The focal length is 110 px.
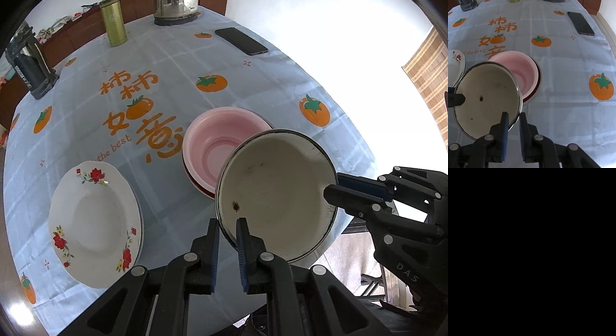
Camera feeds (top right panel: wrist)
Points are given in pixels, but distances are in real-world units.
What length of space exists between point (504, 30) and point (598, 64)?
338 mm

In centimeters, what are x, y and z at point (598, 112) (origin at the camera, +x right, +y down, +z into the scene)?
(16.9, 6.7, 24.1)

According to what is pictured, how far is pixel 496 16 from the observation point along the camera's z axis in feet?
1.448

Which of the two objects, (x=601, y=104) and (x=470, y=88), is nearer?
(x=470, y=88)

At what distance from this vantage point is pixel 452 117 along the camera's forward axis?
0.238 m

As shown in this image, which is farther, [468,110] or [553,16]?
[553,16]

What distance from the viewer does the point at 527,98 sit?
197 mm

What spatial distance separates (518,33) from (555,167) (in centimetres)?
39.0

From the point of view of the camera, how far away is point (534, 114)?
0.802 feet

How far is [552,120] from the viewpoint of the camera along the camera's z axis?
0.778 ft

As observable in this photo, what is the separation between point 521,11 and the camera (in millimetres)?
449

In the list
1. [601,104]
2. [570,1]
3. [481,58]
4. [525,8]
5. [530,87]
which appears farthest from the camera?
[570,1]

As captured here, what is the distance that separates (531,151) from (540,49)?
0.300 m

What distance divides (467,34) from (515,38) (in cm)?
22.6

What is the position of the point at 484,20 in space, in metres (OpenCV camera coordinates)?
(-0.210, -0.304, 0.436)

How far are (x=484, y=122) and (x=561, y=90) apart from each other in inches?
7.35

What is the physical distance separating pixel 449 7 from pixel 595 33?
10.007 feet

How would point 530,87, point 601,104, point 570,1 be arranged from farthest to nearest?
point 570,1, point 601,104, point 530,87

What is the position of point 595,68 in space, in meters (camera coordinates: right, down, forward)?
(0.189, -0.044, 0.296)

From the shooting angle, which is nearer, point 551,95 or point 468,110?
point 468,110

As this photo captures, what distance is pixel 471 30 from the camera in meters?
0.403

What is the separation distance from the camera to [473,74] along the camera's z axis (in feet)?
0.501

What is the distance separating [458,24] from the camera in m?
0.452
